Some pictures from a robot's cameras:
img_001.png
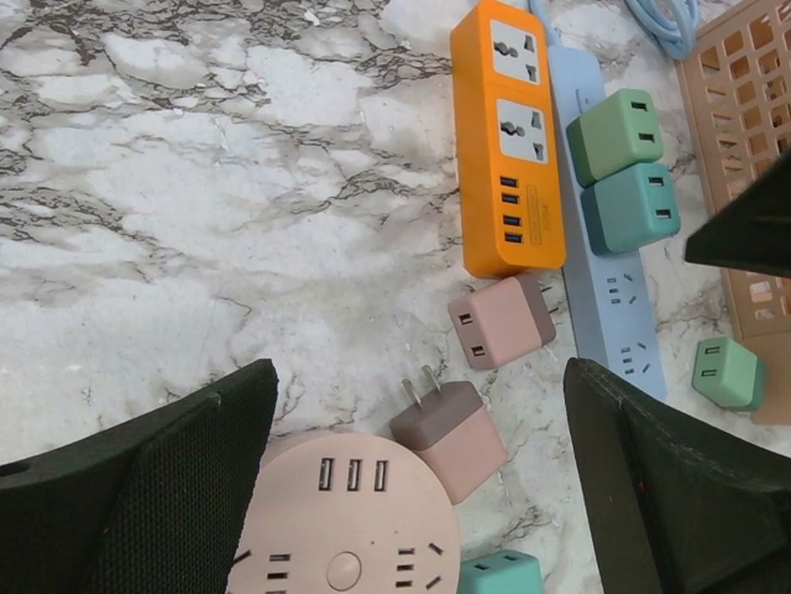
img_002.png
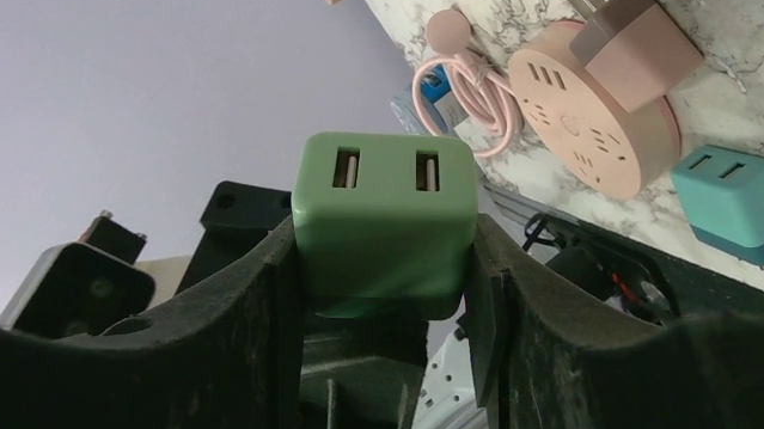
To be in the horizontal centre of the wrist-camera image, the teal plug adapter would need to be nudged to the left.
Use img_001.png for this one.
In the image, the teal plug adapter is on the right.
